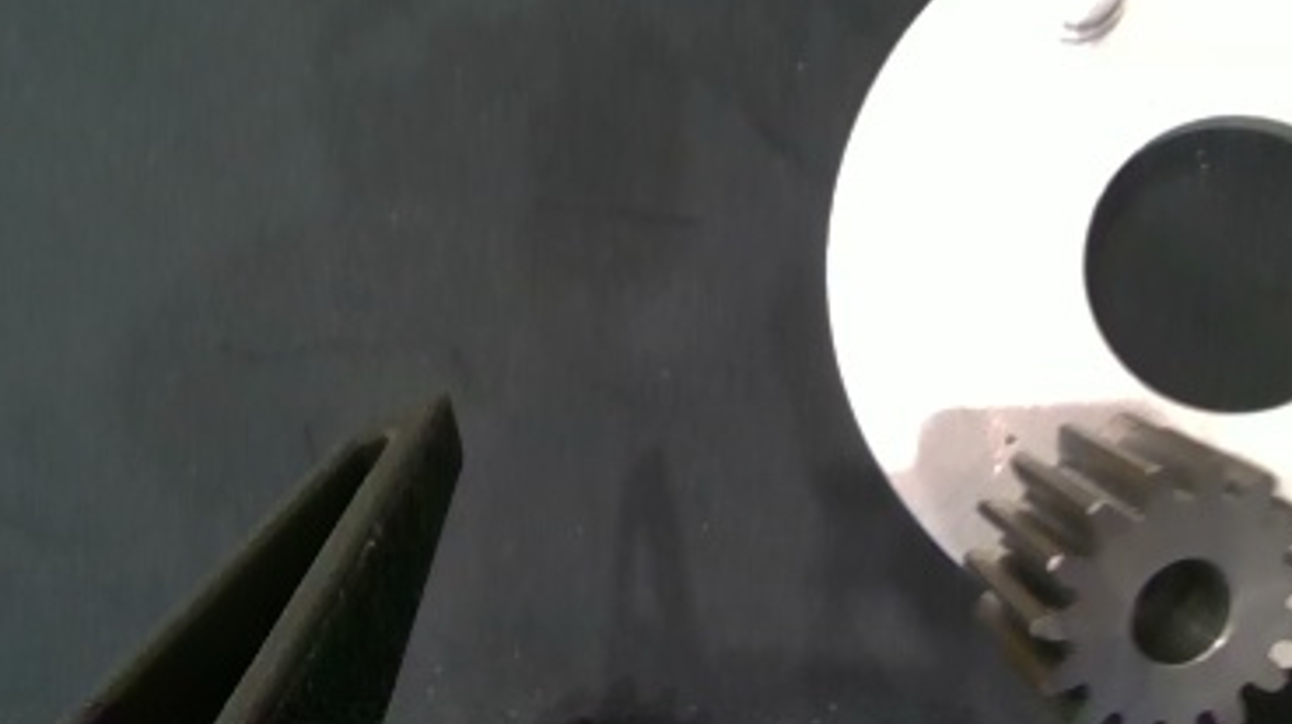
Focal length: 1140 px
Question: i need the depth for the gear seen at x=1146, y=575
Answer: Close to 14.9 cm.

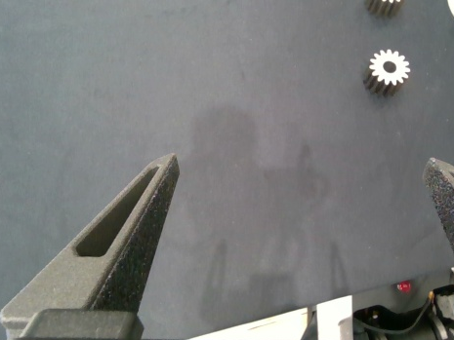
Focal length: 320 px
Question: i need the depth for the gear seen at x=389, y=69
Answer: Close to 33.8 cm.

